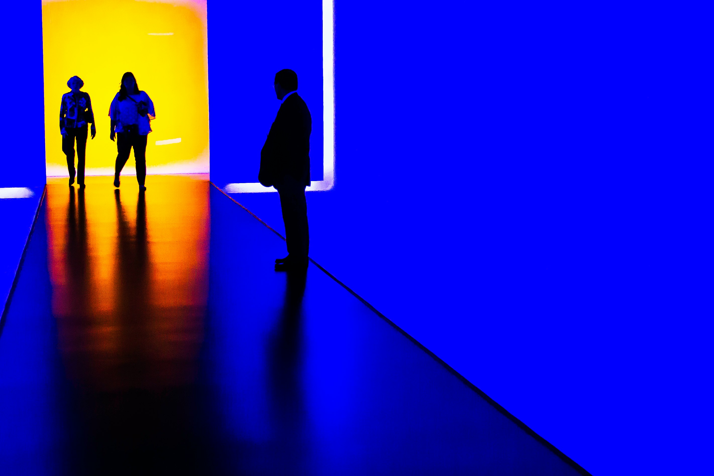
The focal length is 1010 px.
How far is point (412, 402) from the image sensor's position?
500cm

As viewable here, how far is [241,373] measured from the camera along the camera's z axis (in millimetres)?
5436

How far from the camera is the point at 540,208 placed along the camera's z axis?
4.63 metres

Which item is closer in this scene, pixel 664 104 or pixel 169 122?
pixel 664 104

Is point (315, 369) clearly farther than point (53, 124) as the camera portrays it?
No

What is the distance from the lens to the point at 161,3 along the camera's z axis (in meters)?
17.9

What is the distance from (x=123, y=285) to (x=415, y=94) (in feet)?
8.93

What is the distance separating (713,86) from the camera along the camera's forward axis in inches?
123

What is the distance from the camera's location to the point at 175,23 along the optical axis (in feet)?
59.0

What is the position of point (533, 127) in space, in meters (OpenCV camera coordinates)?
(0.82, -0.52, 4.66)

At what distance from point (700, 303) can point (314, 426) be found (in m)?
1.95

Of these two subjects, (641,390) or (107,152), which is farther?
(107,152)

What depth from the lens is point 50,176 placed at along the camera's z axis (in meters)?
18.0

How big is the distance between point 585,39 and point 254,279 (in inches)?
182

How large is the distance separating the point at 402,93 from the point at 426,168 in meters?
0.85

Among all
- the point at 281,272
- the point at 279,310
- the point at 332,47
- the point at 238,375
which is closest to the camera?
the point at 238,375

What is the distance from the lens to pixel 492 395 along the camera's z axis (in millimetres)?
5115

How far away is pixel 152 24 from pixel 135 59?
0.69 metres

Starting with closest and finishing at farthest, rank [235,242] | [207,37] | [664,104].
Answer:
[664,104]
[235,242]
[207,37]

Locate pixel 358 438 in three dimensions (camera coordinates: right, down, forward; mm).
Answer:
(11, 861, 4446)

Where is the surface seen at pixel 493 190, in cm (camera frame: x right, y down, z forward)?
(72, -25, 527)

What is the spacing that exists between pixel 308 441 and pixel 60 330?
2697 millimetres

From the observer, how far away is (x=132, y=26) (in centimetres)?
1785
